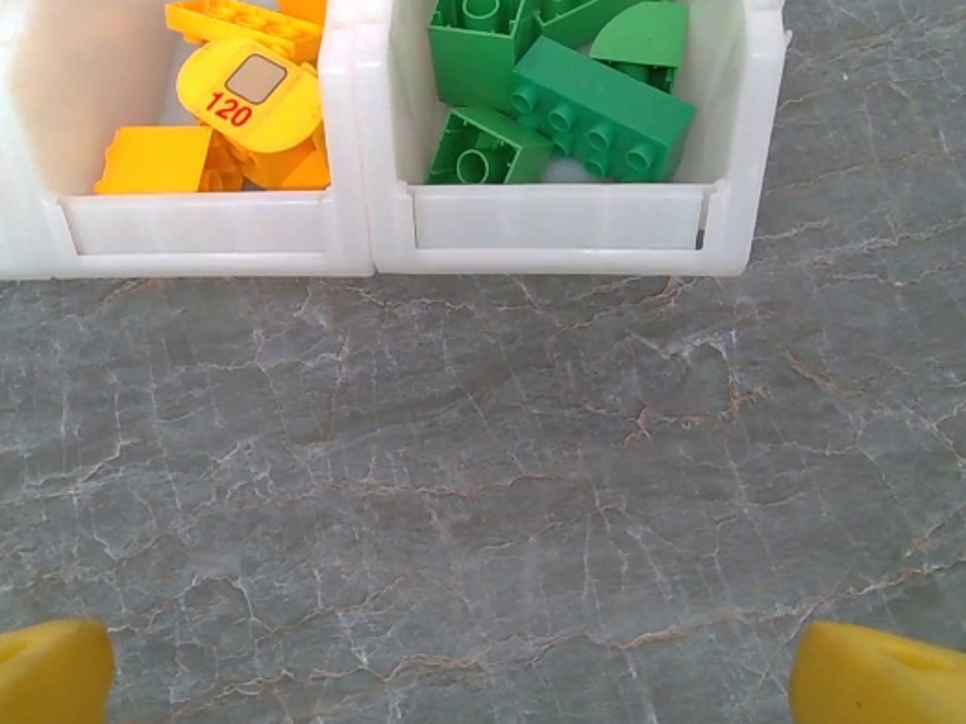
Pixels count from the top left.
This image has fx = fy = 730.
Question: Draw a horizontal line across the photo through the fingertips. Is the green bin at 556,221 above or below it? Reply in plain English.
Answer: In the photo, the green bin at 556,221 is above the fingertips.

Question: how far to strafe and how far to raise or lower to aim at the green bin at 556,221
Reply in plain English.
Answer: Shift it 3.2 centimetres to the right and 1.9 centimetres up.

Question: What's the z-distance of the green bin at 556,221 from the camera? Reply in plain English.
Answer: Approximately 22.7 centimetres.

